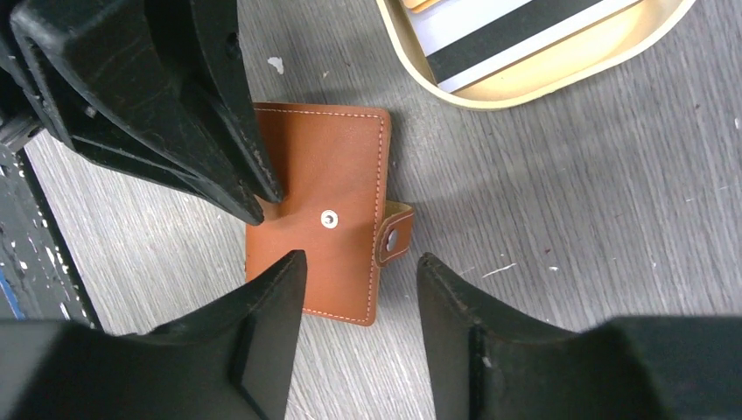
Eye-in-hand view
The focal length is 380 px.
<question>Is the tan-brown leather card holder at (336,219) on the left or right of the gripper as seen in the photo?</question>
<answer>Left</answer>
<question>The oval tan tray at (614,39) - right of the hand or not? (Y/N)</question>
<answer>Y</answer>
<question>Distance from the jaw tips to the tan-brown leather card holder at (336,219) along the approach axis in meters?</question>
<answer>0.031 m</answer>
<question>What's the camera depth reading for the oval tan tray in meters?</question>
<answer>0.147 m</answer>
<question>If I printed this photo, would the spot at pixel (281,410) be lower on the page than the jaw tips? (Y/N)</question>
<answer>Y</answer>
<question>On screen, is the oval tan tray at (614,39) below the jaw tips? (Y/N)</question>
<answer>N</answer>
